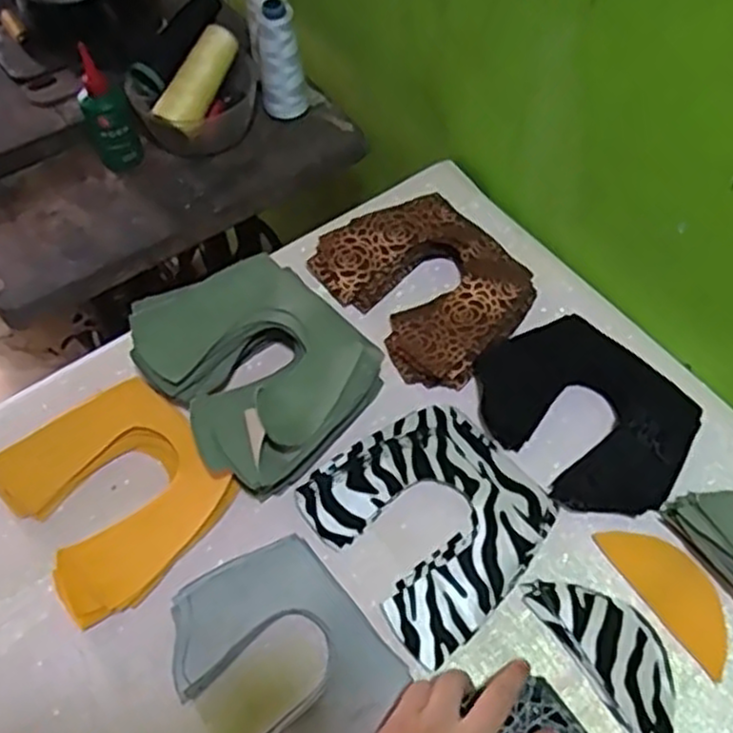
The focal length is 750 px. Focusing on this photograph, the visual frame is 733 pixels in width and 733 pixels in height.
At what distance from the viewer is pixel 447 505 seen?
0.536 meters

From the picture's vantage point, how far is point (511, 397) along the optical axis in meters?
0.571

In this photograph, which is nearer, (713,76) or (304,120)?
(713,76)

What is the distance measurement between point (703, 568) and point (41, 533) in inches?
18.43

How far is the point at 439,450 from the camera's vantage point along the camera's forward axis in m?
0.555

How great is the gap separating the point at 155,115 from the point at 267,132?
0.403ft

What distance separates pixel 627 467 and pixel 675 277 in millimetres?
156

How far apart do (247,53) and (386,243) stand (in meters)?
0.292

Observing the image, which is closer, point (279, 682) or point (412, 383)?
point (279, 682)

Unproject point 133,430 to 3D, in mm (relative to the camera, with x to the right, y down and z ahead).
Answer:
(-178, 49, 575)

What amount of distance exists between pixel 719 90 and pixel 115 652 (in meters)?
0.526

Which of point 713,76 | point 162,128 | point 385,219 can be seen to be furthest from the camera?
point 162,128

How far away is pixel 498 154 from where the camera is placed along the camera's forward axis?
2.230ft

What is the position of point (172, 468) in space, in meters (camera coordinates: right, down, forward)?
(-0.148, 0.078, 0.571)

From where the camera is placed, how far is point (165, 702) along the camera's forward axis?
0.473m

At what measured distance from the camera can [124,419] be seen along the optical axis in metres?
0.575

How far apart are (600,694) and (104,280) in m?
0.520

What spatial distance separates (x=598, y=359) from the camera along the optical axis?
1.875ft

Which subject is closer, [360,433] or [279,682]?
[279,682]

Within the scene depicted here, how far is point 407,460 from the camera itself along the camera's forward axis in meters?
0.550

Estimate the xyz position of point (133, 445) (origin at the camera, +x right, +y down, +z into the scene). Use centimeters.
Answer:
(-17.8, 6.1, 57.5)

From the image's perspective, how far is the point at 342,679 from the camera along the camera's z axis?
1.527ft

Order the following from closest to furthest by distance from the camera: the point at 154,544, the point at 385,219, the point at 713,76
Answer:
the point at 713,76
the point at 154,544
the point at 385,219
